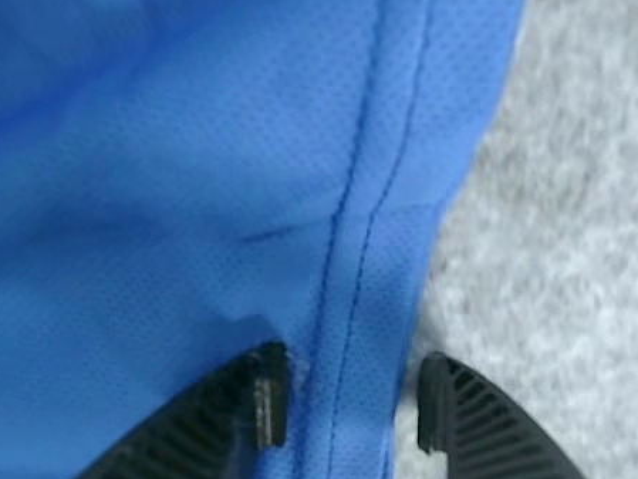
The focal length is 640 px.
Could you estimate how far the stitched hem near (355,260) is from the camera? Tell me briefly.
In this image, the depth of the stitched hem near (355,260) is roughly 129 mm.
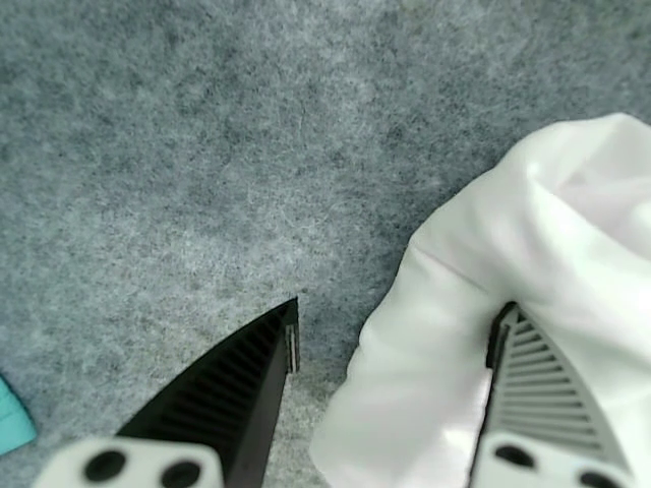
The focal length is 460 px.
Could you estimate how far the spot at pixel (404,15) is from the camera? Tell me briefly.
In this image, the depth of the spot at pixel (404,15) is roughly 118 mm.
